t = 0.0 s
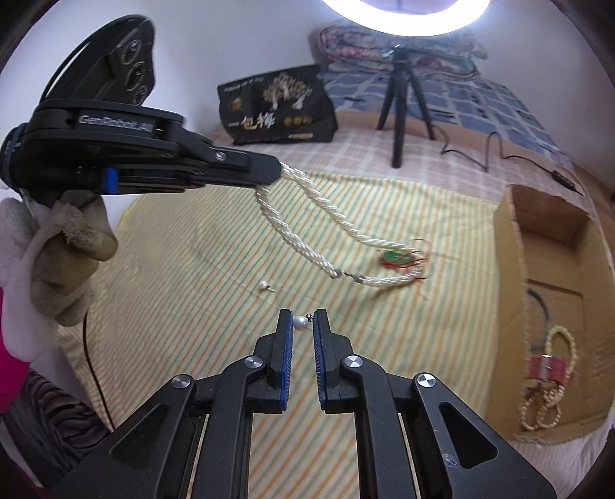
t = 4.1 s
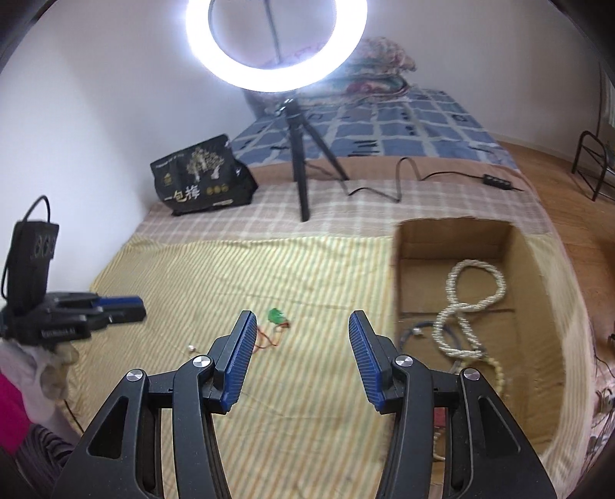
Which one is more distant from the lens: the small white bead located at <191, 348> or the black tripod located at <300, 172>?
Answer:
The black tripod
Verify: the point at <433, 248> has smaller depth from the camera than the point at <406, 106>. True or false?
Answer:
True
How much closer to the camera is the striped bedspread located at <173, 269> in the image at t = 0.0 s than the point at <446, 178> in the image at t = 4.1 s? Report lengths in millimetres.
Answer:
89 millimetres
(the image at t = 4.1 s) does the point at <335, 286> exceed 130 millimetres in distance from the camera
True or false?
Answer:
True
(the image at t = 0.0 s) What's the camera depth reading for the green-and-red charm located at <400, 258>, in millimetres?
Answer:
232 millimetres
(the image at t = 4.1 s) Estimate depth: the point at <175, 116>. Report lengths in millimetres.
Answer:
609 millimetres
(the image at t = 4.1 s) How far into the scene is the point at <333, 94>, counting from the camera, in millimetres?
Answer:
879 millimetres
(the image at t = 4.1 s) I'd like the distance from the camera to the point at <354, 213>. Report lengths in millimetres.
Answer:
374 millimetres
